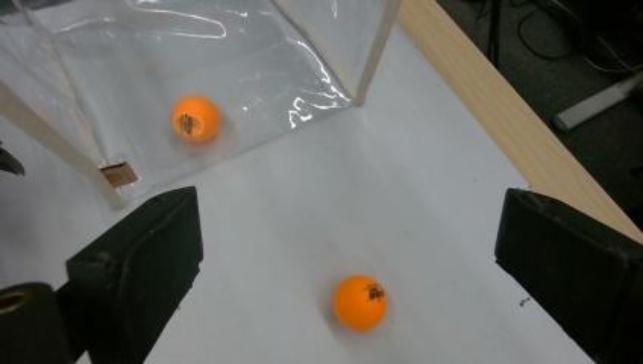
**Sweeping the bagged ball @ (x=196, y=120) away from the loose ball @ (x=360, y=301) means moving it which way in the image, left or right?**
left

**Suppose the image were accidentally flipped horizontally. Would the bagged ball @ (x=196, y=120) then show up to the left or right of the loose ball @ (x=360, y=301)?**
right

